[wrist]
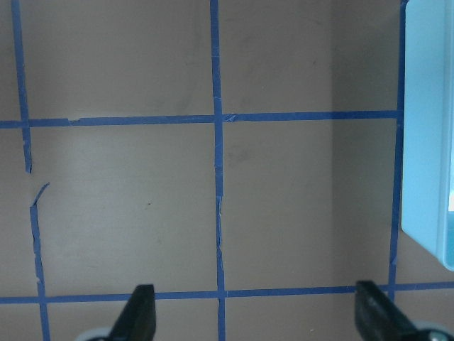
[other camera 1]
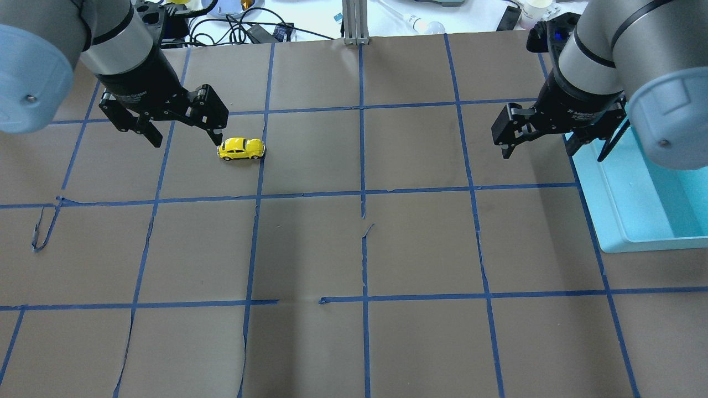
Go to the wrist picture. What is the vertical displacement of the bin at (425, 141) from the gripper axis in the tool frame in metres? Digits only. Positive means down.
-0.071

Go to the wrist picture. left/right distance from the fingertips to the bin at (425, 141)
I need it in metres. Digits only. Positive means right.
0.216

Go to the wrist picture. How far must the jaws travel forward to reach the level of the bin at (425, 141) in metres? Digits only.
0.227

